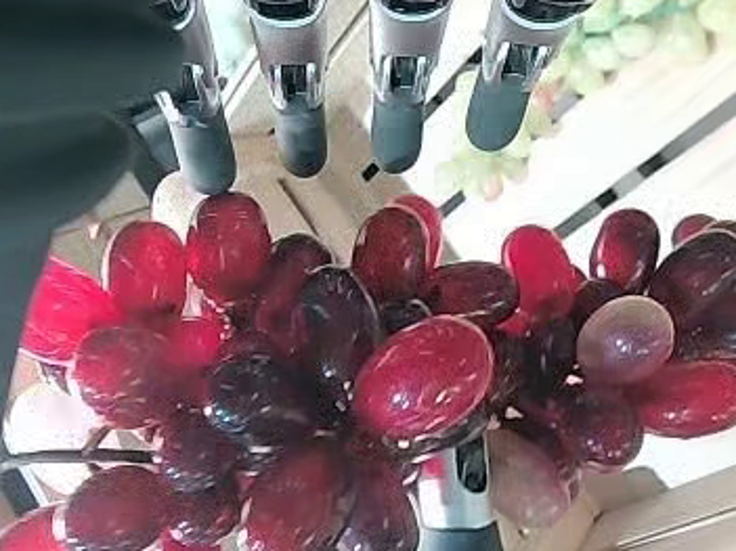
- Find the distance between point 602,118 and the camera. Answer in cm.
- 48.8 cm
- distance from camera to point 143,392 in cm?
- 14.1 cm
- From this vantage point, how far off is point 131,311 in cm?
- 15.1 cm
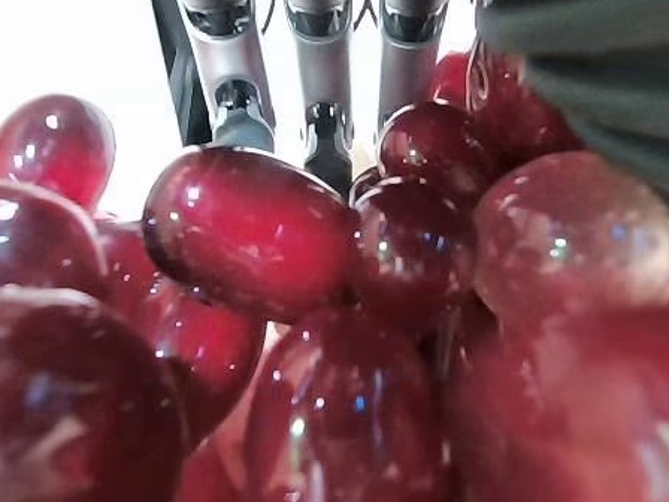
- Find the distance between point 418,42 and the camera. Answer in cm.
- 10.7 cm
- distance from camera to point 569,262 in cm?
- 6.4 cm
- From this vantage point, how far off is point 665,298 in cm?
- 6.2 cm
